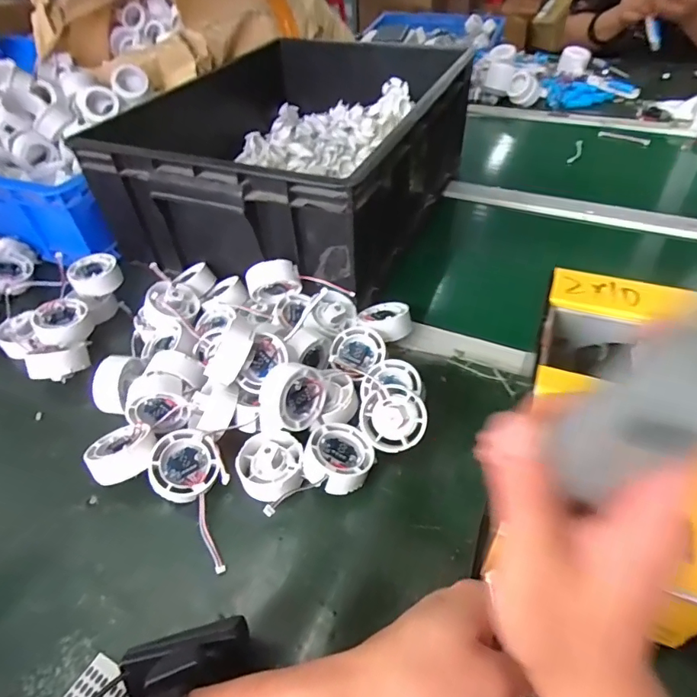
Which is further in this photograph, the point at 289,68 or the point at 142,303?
the point at 289,68

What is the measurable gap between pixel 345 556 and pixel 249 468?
0.107m

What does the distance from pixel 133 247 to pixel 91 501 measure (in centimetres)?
33.4

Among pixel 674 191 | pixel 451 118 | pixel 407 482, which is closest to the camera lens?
pixel 407 482

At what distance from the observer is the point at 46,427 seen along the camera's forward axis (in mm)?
476

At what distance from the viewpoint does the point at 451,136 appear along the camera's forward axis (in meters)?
0.712

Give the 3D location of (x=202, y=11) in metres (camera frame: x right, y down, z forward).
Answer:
(-0.220, -0.509, 0.711)

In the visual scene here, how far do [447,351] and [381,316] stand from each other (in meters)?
0.079

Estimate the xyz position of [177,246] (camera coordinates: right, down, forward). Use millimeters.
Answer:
(-204, -121, 561)

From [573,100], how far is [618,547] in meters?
1.038

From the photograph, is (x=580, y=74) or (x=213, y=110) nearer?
(x=213, y=110)

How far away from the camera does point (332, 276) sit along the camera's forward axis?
1.609 ft

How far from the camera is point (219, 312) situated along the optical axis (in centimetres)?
49.6

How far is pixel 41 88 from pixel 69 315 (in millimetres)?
395

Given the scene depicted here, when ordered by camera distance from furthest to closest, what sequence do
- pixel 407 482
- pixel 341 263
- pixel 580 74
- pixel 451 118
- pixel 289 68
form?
pixel 580 74, pixel 289 68, pixel 451 118, pixel 341 263, pixel 407 482

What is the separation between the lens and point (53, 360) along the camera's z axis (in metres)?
0.474

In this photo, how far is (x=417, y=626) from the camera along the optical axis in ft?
0.801

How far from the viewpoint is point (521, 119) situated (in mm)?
969

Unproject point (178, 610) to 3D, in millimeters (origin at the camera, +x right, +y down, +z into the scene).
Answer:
(-121, 187, 337)

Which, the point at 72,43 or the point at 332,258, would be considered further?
the point at 72,43

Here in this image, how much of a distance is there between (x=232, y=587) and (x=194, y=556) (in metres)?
0.042

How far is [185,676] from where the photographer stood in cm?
25.6

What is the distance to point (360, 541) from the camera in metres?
0.364
